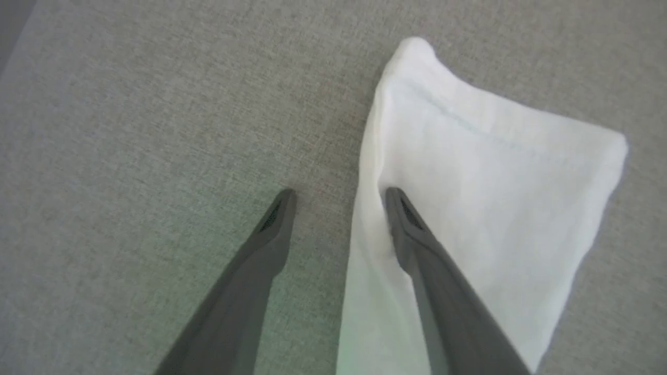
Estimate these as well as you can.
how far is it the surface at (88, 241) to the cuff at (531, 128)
19.2 centimetres.

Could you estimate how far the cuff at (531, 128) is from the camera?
10.3 centimetres.

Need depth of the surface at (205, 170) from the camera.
10.5 centimetres.

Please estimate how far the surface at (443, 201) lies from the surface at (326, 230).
4.8 centimetres.

